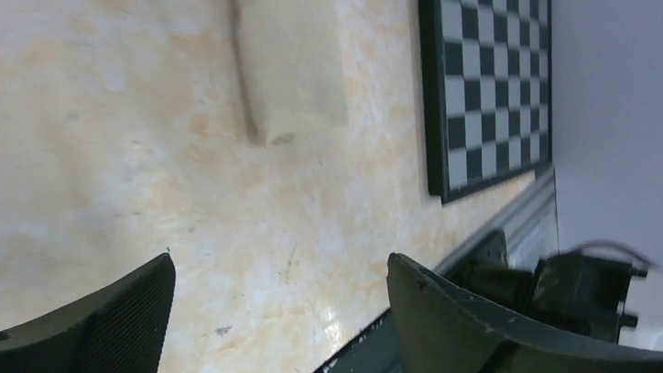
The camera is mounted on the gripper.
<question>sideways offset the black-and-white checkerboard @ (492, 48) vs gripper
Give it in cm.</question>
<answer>Right 23.1 centimeters</answer>
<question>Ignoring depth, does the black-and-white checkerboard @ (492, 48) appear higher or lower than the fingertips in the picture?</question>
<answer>Higher</answer>
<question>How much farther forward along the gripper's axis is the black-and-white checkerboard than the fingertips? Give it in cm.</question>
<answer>33.5 centimeters</answer>
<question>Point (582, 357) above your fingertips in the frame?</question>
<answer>No</answer>
